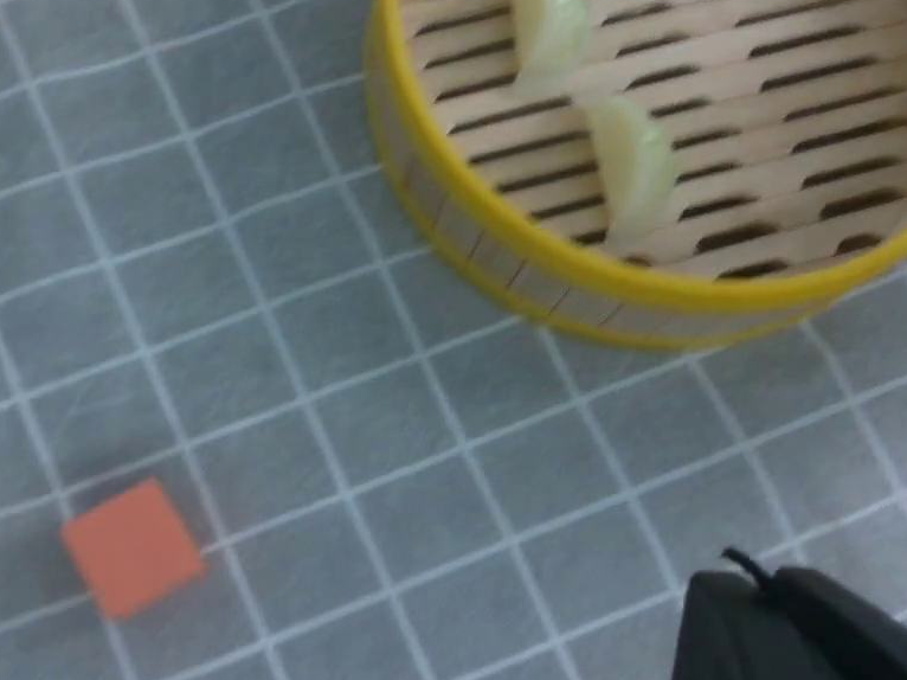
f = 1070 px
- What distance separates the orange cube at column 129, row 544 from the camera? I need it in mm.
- It's 351 millimetres away.
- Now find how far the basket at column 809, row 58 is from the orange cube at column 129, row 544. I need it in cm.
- Approximately 31.1 centimetres.
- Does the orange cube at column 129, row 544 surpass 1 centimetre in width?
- yes
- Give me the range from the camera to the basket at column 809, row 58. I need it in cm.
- The depth is 41.1 centimetres.
